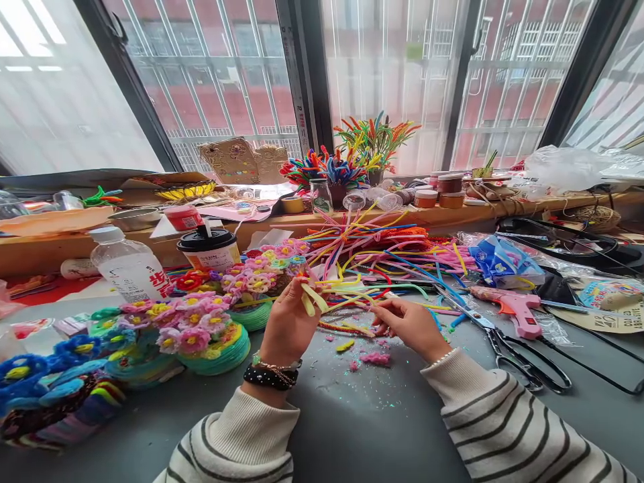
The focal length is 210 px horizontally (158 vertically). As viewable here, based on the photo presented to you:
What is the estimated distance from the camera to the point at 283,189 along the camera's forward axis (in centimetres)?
88.9

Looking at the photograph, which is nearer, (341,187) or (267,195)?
(341,187)

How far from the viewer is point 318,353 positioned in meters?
0.313

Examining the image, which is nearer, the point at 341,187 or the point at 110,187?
the point at 341,187

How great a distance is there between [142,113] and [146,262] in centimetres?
105.8

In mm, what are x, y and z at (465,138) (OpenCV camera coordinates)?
(829, -793, 1105)

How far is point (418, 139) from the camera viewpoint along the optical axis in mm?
1060

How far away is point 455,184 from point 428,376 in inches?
22.14

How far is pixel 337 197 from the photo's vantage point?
0.638 meters

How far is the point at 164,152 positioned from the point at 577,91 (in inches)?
78.41

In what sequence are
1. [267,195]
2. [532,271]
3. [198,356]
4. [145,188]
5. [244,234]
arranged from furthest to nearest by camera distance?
[145,188] > [267,195] > [244,234] > [532,271] > [198,356]

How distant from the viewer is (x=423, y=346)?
8.99 inches

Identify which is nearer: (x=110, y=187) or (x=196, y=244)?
(x=196, y=244)

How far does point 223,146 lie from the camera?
1044 mm

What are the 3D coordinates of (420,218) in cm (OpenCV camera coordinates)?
(27.5, -8.6, 55.5)

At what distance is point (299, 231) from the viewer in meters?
0.545

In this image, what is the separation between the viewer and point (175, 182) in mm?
938

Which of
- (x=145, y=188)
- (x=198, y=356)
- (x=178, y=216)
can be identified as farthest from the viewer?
(x=145, y=188)

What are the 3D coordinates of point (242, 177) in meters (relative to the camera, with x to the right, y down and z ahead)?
(-0.383, -0.427, 1.105)

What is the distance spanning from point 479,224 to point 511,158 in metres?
1.111

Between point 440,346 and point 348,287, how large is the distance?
0.213 m

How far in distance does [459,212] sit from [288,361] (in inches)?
23.92

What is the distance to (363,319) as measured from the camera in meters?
0.363
